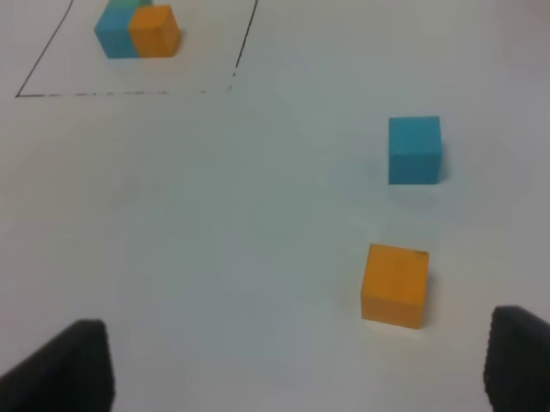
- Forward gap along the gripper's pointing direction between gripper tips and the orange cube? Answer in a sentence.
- I'd say 20.1 cm.
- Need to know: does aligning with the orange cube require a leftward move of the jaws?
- No
